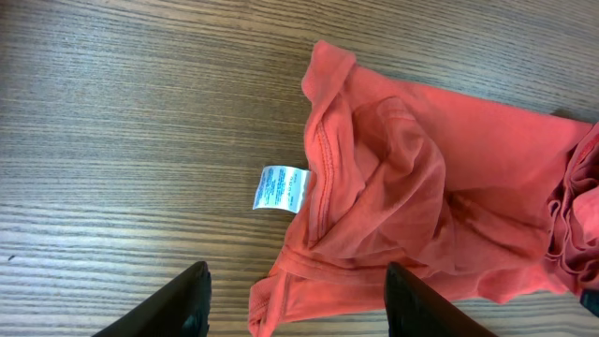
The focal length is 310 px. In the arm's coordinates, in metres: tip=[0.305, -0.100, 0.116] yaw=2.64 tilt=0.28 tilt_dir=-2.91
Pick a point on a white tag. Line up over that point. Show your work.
White tag: at (284, 181)
Spot straight below the gripper: (260, 169)
Gap right in the picture ≈ 0.017 m
Gap up in the picture ≈ -0.008 m
Picture right, in the arm's axes = (cos(yaw), sin(yaw)) = (cos(2.64), sin(2.64)) = (-0.877, 0.481)
Picture up, in the arm's axes = (-sin(yaw), cos(yaw)) = (-0.481, -0.877)
Move = gap right × picture right + gap up × picture up = 0.017 × (-0.877, 0.481) + (-0.008) × (-0.481, -0.877) = (-0.011, 0.015) m
Goal = tip + move = (0.305, -0.100) + (-0.011, 0.015) = (0.294, -0.085) m
Length of the move = √((-0.011)² + 0.015²) = 0.019 m
Lined up before moving (within 0.02 m)? 0.019 < 0.02, so yes
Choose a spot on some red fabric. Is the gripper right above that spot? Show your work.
Red fabric: at (442, 195)
Spot straight below the gripper: (260, 169)
Gap right in the picture ≈ 0.133 m
Gap up in the picture ≈ -0.020 m
Picture right, in the arm's axes = (cos(yaw), sin(yaw)) = (cos(2.64), sin(2.64)) = (-0.877, 0.481)
Picture up, in the arm's axes = (-sin(yaw), cos(yaw)) = (-0.481, -0.877)
Move = gap right × picture right + gap up × picture up = 0.133 × (-0.877, 0.481) + (-0.020) × (-0.481, -0.877) = (-0.107, 0.082) m
Goal = tip + move = (0.305, -0.100) + (-0.107, 0.082) = (0.198, -0.018) m
Length of the move = √((-0.107)² + 0.082²) = 0.135 m
Lined up (within 0.02 m)? 0.135 ≥ 0.02, so no
